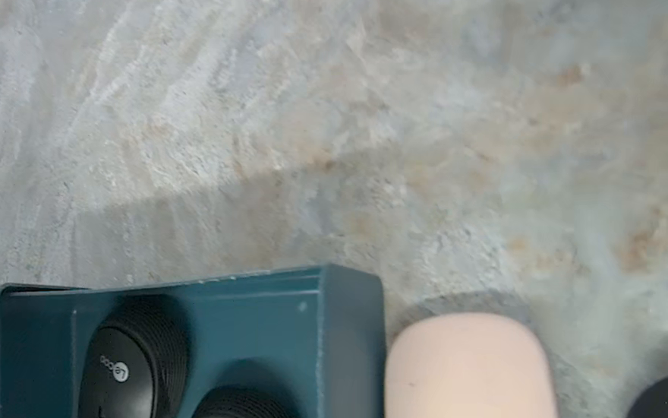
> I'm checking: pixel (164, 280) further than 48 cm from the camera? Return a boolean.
false
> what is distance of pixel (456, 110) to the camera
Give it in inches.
9.3 in
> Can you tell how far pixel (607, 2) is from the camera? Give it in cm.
22.4 cm
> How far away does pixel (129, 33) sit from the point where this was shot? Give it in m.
0.318 m
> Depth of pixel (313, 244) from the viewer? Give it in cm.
25.0 cm
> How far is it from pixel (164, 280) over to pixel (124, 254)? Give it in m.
0.036 m
